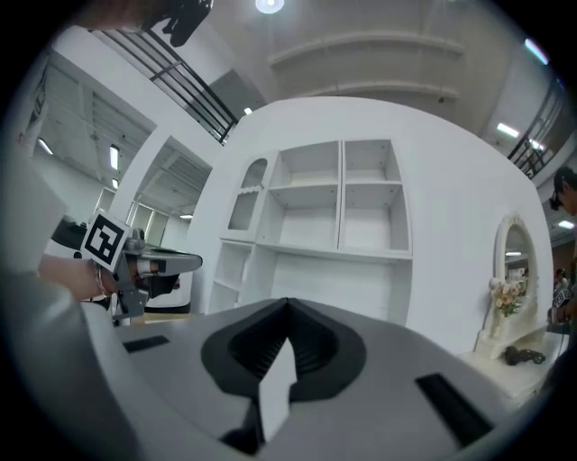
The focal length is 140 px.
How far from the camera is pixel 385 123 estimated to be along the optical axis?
0.84 meters

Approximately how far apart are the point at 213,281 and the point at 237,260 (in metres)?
0.23

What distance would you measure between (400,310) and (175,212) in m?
6.43

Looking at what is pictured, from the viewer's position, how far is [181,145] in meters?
1.38

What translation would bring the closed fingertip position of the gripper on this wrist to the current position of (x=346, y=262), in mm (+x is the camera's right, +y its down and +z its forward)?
(321, 122, 598)

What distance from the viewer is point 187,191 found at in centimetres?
287.0

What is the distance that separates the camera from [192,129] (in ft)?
4.69

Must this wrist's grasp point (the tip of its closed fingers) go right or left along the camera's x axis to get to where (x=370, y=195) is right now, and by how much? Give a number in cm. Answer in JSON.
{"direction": "right", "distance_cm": 41.9}

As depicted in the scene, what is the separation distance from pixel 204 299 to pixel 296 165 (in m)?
1.39

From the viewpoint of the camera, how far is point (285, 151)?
0.84 metres

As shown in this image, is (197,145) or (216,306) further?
(197,145)

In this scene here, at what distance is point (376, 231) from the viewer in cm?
68.1

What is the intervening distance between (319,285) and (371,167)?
0.83m

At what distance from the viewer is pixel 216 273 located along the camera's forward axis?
0.75 m

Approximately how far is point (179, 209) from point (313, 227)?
17.329ft

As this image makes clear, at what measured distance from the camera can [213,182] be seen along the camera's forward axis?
1.61 m

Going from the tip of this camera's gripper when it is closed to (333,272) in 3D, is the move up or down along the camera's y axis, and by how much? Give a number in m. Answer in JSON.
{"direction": "down", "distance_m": 0.179}

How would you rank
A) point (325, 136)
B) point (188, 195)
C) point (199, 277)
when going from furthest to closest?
1. point (188, 195)
2. point (199, 277)
3. point (325, 136)

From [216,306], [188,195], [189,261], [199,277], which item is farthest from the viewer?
[188,195]

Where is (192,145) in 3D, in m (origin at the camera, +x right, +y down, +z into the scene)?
(-1.376, -1.214, 1.488)

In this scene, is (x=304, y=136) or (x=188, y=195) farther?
(x=188, y=195)

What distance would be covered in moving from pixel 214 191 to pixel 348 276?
167.0 centimetres

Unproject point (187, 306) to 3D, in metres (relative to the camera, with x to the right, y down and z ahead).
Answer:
(-0.859, 0.636, 0.887)

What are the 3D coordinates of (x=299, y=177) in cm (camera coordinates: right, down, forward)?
(7.9, -41.2, 100.8)

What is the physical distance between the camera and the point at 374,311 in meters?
0.57

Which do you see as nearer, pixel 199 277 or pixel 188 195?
pixel 199 277

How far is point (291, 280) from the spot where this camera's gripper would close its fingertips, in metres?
0.74
